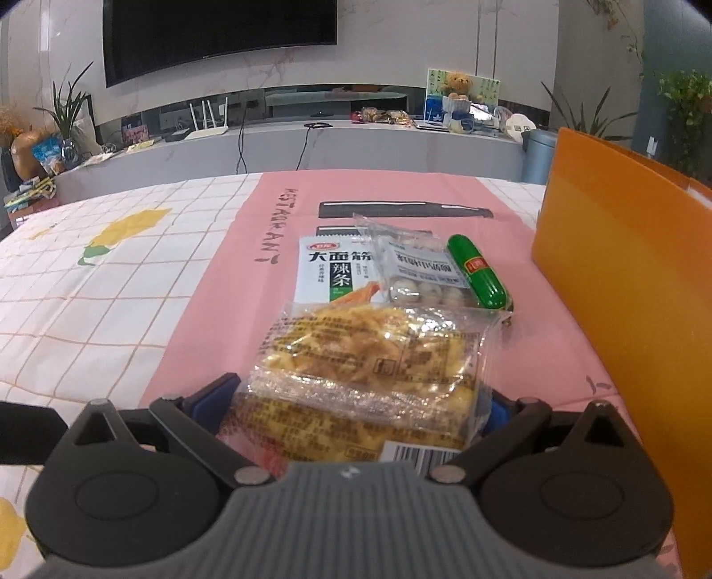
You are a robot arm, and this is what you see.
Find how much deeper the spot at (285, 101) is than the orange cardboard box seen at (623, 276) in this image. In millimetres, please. 1247 mm
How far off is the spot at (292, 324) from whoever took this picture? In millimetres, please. 130 mm
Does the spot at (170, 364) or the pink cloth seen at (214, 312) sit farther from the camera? the pink cloth seen at (214, 312)
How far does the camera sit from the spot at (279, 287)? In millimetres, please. 210 mm
